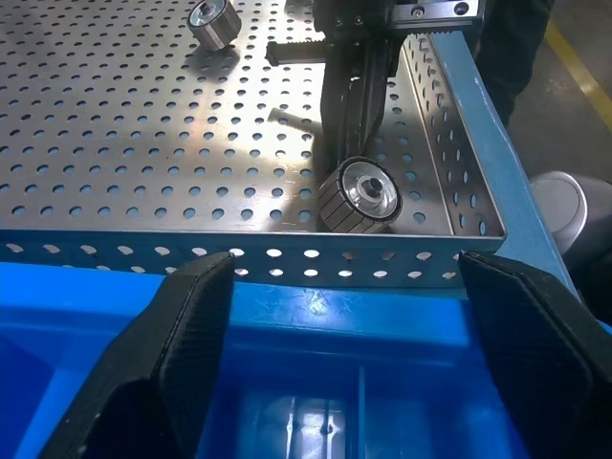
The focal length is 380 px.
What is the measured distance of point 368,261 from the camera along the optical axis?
15.8 centimetres

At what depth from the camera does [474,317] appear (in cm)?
10.4

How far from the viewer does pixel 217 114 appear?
0.24m

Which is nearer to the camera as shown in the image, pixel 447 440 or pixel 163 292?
pixel 163 292

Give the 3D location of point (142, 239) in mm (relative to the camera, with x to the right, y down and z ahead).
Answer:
(-65, 2, 149)

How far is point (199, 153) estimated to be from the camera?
8.76 inches

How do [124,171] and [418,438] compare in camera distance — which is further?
[124,171]

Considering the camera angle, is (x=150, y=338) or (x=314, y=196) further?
(x=314, y=196)

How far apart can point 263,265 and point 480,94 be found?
0.23 m

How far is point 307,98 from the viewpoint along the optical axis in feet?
0.83

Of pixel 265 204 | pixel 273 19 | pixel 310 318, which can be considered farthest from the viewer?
pixel 273 19

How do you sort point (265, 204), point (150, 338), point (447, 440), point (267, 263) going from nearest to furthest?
point (150, 338) < point (447, 440) < point (267, 263) < point (265, 204)

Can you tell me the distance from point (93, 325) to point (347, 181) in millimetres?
120

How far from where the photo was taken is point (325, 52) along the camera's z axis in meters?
0.21

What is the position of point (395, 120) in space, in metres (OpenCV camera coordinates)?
(0.058, -0.073, 0.242)

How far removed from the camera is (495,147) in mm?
252

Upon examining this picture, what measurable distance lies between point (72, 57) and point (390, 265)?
28.8 centimetres

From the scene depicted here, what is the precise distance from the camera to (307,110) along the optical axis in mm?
247

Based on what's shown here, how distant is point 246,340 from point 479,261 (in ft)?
0.22

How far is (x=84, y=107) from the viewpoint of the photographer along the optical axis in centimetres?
24.6

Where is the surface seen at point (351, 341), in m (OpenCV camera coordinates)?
(0.013, 0.030, 0.104)

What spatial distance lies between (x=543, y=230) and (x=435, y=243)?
102 millimetres

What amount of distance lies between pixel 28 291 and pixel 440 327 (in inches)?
4.58
